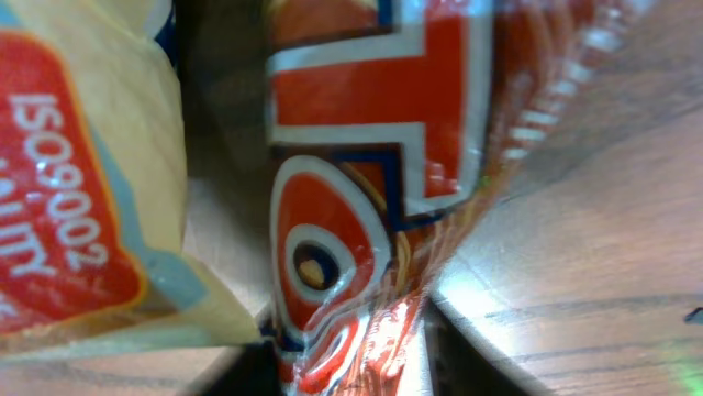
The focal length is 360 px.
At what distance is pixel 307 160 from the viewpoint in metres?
0.061

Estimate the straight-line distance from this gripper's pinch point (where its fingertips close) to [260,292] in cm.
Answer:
2.5

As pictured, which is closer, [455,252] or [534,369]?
[455,252]

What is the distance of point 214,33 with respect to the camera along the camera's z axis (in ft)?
0.213

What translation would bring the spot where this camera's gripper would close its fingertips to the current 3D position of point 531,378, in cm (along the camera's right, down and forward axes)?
(5.8, 2.3, 1.7)

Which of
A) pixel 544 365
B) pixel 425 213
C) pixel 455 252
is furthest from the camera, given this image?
pixel 544 365

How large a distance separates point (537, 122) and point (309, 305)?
0.057 m

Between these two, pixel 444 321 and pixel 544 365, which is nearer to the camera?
pixel 444 321

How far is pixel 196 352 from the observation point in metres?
0.109

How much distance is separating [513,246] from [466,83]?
0.047 m

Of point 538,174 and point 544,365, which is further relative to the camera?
point 544,365

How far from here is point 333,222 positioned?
6.2 cm

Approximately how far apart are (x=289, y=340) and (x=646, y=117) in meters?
0.083

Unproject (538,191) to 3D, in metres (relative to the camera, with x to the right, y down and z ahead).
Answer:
(0.041, -0.001, 0.077)

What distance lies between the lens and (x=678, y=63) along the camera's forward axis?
0.205ft

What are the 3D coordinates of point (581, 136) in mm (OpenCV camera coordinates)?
(46, -12, 70)

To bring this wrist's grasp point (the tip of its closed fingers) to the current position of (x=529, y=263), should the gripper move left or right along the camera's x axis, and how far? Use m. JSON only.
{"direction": "right", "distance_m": 0.045}

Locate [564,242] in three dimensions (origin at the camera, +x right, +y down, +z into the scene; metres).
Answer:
(0.051, 0.011, 0.084)

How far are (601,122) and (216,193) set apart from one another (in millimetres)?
81

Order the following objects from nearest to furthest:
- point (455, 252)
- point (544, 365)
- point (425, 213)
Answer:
point (425, 213)
point (455, 252)
point (544, 365)

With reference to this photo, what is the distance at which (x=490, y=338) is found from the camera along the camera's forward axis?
0.102 metres

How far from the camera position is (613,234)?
3.24 inches

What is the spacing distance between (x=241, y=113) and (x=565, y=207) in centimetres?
7.3

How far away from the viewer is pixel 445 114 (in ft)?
0.187

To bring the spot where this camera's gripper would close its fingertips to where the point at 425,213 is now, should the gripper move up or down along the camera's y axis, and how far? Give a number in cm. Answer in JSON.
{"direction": "up", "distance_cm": 3.2}

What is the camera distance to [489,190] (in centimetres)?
7.5
